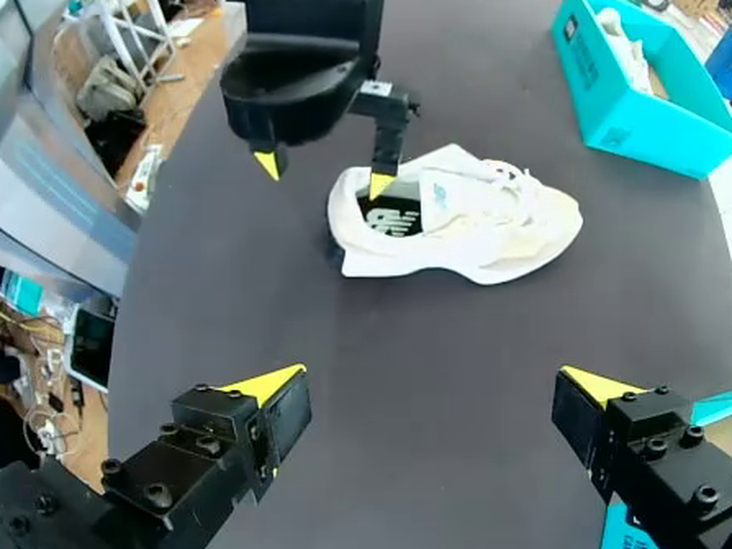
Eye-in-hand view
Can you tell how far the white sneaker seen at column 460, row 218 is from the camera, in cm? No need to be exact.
30 cm.
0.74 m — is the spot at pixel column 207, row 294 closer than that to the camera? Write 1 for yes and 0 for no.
1
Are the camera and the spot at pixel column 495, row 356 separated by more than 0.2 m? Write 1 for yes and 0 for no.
1
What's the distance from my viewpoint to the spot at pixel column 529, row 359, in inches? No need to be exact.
14 in.
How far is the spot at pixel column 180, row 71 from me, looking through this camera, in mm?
1599 mm.
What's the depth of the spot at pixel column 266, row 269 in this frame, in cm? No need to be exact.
39 cm.
